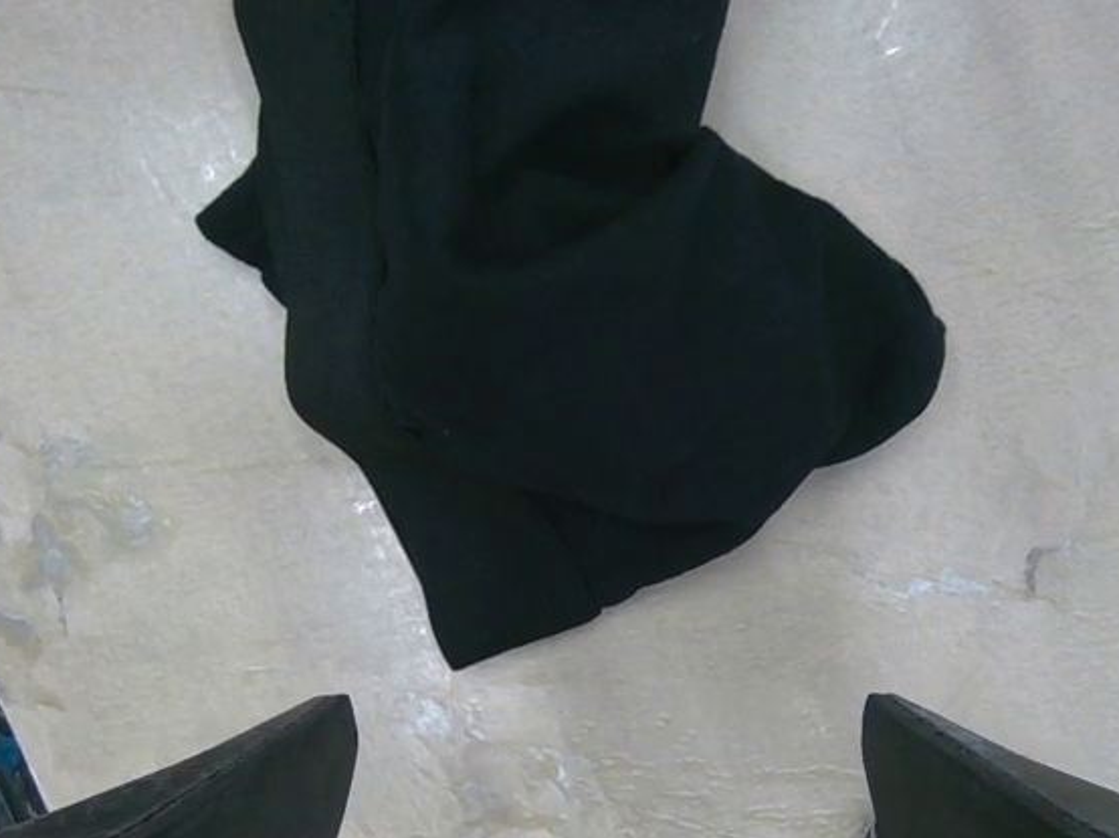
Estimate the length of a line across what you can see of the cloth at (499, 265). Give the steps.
Physical span ~ 10.4 cm
Endpoints: (290, 393), (714, 135)
Span in the image = sqrt((714 - 290)**2 + (393 - 135)**2) = 496 px
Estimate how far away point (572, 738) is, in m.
0.218
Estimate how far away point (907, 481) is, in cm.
20.8
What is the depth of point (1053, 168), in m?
0.198
